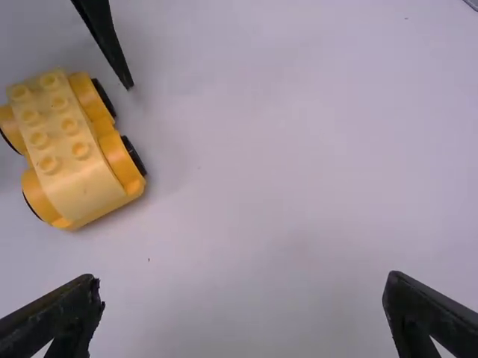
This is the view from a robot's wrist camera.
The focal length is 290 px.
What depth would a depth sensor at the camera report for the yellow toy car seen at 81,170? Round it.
0.14 meters.
